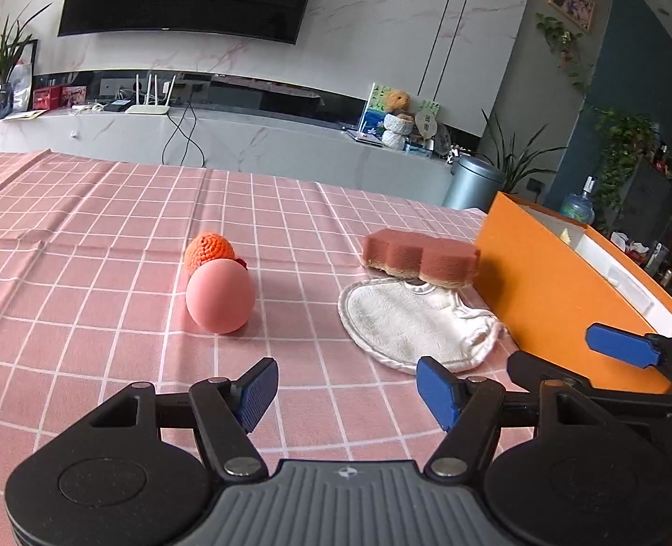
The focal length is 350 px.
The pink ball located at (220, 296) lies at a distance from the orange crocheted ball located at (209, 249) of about 52mm.
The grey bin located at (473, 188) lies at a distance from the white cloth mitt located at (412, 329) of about 1427mm.
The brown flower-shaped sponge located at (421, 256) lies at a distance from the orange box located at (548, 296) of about 135mm.
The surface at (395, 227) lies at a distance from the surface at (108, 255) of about 375mm.
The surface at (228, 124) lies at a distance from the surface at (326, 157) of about 462mm.
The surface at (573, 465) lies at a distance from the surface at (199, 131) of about 1553mm.
